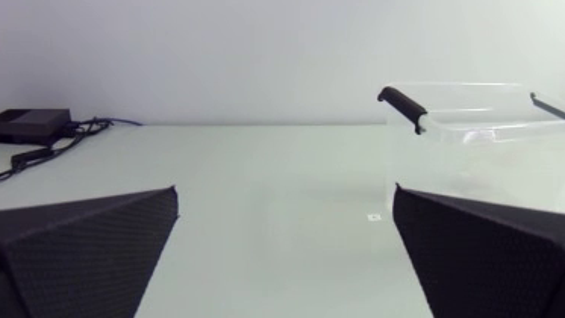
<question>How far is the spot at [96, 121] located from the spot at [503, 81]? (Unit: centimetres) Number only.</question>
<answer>108.0</answer>
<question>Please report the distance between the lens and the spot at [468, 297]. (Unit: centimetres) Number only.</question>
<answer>6.5</answer>
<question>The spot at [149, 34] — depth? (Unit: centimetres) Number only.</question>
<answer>70.6</answer>
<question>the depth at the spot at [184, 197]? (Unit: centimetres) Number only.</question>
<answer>51.8</answer>
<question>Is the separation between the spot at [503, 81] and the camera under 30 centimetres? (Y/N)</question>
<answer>N.</answer>
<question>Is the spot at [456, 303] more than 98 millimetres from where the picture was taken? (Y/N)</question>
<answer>N.</answer>
